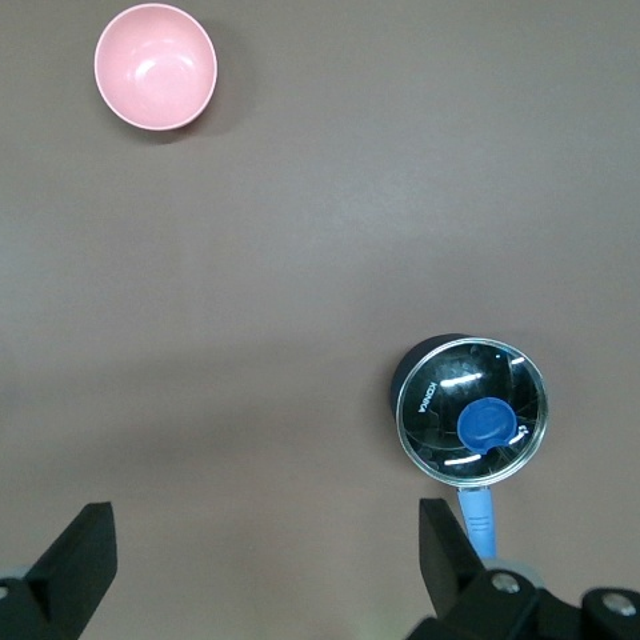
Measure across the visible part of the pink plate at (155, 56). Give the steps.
Physical size ≈ 13.7 cm
Edges: (95, 67), (216, 67)
Size in the image = 216 - 95 = 121 px
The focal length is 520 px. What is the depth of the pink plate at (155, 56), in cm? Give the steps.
Distance = focal length * physical size / size in the image = 520 * 13.7 / 121 = 58.9 cm
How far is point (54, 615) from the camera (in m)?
0.113
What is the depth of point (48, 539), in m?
0.679
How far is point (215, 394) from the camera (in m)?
0.659
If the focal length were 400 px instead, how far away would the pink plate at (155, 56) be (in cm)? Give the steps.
Distance = focal length * physical size / size in the image = 400 * 13.7 / 121 = 45.3 cm
